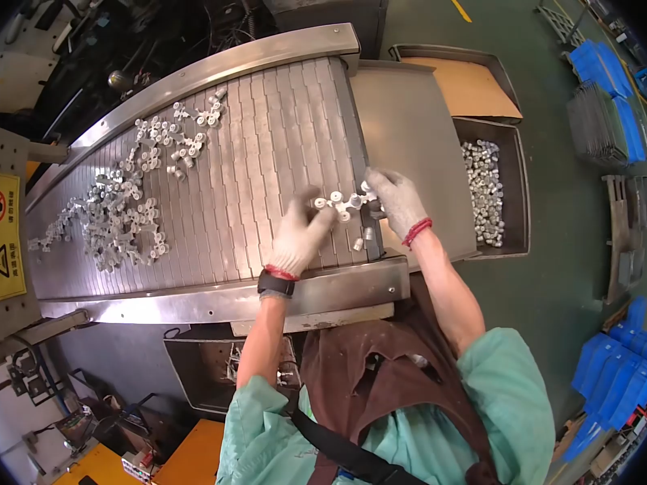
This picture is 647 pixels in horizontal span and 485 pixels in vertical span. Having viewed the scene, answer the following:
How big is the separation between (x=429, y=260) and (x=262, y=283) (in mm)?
284

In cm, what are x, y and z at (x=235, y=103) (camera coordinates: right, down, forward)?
(-21.1, -33.8, 50.7)

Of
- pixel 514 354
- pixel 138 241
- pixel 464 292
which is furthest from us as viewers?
pixel 138 241

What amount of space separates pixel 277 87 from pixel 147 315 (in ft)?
2.234

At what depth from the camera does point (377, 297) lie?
1.629ft

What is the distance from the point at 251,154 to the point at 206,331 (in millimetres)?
723

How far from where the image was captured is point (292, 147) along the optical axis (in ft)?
1.675

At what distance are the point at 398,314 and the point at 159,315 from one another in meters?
0.603

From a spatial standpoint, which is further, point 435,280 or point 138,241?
point 138,241

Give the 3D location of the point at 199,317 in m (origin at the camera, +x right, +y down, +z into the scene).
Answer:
(-0.299, 0.180, 0.528)

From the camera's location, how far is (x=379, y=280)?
1.612ft

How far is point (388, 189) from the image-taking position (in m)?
0.406

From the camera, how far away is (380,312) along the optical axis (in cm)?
52.5

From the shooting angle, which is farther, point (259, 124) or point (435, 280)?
point (259, 124)

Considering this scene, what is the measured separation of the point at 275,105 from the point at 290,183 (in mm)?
194

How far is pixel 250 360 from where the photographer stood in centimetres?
35.5

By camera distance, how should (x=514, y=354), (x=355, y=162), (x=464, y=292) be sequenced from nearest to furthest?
1. (x=514, y=354)
2. (x=464, y=292)
3. (x=355, y=162)

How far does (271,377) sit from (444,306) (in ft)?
1.019

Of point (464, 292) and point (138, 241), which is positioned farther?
point (138, 241)

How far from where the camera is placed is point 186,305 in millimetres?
524

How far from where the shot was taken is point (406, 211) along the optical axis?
39.1 centimetres

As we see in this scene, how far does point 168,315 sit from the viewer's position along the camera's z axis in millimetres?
531

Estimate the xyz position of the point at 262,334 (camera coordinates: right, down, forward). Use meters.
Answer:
(-0.099, 0.149, 0.374)
